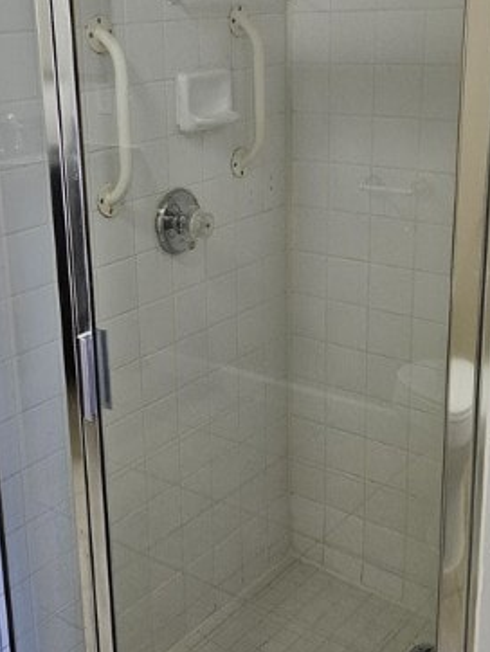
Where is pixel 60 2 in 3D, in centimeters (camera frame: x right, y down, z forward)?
(-28, -49, 132)

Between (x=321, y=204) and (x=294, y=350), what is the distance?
1.20 ft

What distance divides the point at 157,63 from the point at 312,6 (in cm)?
50

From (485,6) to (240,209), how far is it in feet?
3.88

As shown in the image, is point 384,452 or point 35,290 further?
point 384,452

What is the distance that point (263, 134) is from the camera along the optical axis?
6.80 ft

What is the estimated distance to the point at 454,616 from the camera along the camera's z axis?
1.19m

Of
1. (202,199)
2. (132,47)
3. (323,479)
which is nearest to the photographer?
(132,47)

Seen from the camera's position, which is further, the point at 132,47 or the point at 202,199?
the point at 202,199

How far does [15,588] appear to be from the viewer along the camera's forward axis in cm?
172

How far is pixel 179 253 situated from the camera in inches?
74.6

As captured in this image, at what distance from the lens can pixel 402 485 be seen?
2.07 m

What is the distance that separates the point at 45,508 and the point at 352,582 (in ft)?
2.85

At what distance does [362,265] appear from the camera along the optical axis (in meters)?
2.16

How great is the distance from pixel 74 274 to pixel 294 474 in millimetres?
1021

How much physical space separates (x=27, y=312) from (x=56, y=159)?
0.96 feet

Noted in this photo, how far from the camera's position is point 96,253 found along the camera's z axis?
1572 mm

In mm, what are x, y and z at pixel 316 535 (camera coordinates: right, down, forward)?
(172, 522, 2337)

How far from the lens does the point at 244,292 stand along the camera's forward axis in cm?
213

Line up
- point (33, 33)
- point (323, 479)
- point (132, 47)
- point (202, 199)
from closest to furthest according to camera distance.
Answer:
point (33, 33), point (132, 47), point (202, 199), point (323, 479)

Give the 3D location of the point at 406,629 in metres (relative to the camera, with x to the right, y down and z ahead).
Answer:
(0.31, 0.60, 1.89)

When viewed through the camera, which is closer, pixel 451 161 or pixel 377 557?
pixel 451 161

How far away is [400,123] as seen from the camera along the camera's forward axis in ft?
6.46
